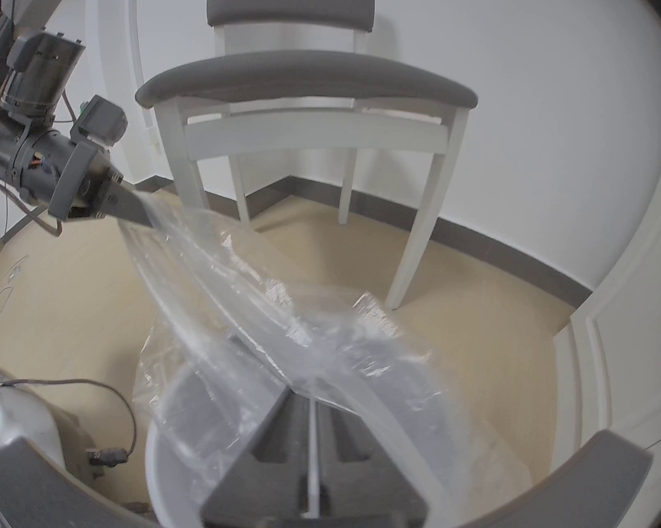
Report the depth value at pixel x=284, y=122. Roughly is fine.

0.18 meters.

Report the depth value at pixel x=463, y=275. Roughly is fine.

0.59 meters.

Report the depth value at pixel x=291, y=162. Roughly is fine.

0.81 meters.

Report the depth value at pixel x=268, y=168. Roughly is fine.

0.72 meters.

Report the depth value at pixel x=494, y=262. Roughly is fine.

0.63 meters.

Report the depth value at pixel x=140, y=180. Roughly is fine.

0.85 meters.

